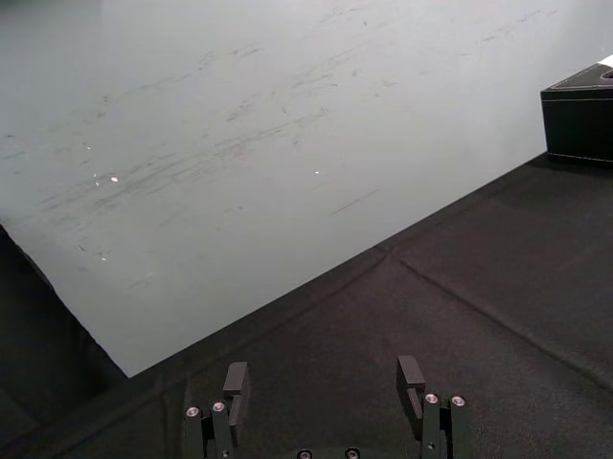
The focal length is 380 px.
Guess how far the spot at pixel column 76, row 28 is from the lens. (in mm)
560 mm.
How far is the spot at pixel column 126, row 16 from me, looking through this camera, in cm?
56.5 cm.
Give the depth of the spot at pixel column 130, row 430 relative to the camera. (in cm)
45.6 cm.
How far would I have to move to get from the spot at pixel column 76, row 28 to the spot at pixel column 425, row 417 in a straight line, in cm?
68.5 cm.
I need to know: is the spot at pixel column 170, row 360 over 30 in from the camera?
No.
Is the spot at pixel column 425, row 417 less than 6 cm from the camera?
No.
